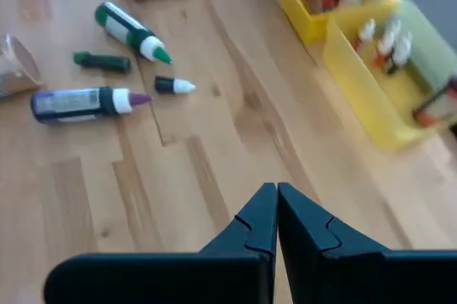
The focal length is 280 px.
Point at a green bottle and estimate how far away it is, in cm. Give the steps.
Location: (120, 25)
Opposite edges: (127, 44), (141, 24)
Size in pixels = sqrt((141 - 127)^2 + (44 - 24)^2) = 24 px
True size ≈ 3.1 cm
Depth = focal length * true size / size in pixels = 280 * 3.1 / 24 = 36.2 cm
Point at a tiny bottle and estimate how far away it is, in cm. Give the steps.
Location: (71, 105)
Opposite edges: (89, 88), (92, 119)
Size in pixels = sqrt((92 - 89)^2 + (119 - 88)^2) = 31 px
True size ≈ 3.3 cm
Depth = focal length * true size / size in pixels = 280 * 3.3 / 31 = 29.8 cm
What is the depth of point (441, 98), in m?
0.319
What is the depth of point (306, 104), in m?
0.360
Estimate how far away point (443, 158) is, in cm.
34.8
